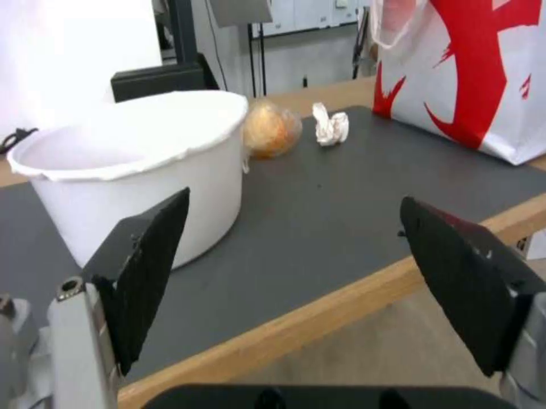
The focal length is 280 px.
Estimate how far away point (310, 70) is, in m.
3.435
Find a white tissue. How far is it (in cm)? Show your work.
Location: (333, 129)
Edges: (316, 125), (348, 120)
Size in the image = √((348 − 316)² + (125 − 120)²) = 32 px
Actual size ≈ 5.5 cm
Distance from the camera = focal length × actual size ÷ size in the image = 280 × 5.5 ÷ 32 = 48.1 cm
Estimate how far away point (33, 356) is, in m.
0.070
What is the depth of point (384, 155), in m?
0.413
